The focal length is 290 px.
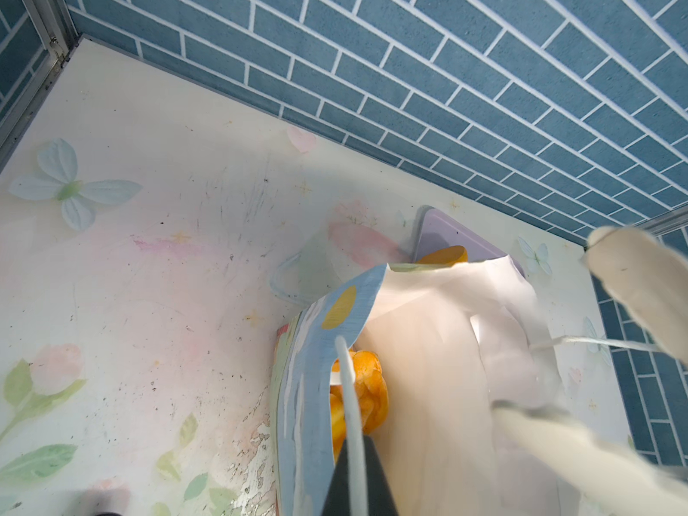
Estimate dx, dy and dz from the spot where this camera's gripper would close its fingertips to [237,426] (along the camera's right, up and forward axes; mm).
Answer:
(-128, -128, 244)

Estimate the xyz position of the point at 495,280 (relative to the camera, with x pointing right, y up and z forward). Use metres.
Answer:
(0.106, -0.015, 0.197)

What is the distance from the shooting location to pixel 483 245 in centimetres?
59.2

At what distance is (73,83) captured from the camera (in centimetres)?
43.4

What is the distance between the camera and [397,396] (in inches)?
11.50

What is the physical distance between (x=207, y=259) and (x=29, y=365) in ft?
0.631

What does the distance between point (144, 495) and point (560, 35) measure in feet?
2.321

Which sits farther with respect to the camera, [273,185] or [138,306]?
[273,185]

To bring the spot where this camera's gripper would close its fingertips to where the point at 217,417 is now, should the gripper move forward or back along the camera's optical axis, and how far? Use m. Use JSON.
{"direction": "forward", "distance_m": 0.241}

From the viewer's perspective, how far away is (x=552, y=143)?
53.9 cm

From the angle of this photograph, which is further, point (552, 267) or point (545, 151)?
point (552, 267)

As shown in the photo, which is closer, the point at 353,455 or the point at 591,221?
the point at 353,455

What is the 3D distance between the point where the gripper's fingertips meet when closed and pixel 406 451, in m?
0.210

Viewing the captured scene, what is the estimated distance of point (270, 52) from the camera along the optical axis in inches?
17.87

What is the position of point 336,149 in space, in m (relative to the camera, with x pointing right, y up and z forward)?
(-0.013, 0.182, 0.550)

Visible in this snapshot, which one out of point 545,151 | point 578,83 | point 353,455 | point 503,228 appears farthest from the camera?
point 503,228

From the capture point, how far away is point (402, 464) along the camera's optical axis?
0.259m

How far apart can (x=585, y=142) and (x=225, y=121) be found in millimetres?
636

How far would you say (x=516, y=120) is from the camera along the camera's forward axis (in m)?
0.505

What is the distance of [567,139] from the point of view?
20.83 inches

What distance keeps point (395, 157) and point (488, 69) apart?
20.3 centimetres

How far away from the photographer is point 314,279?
441 millimetres

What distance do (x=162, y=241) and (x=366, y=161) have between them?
1.172 ft

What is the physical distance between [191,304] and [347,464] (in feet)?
1.146

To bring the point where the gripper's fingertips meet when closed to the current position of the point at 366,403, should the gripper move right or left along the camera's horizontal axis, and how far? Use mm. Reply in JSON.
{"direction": "right", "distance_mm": 21}

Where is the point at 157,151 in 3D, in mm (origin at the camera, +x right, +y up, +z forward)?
(-262, 138, 433)

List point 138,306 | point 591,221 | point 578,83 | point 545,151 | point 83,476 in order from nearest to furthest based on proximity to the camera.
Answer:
point 83,476, point 138,306, point 578,83, point 545,151, point 591,221
